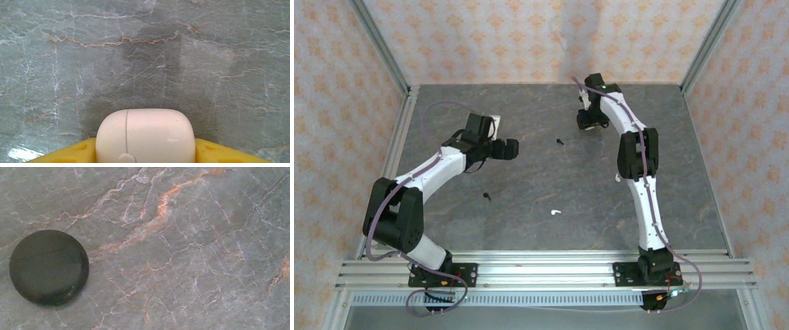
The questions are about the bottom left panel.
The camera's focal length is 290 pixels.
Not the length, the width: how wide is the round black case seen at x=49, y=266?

0.049 meters.

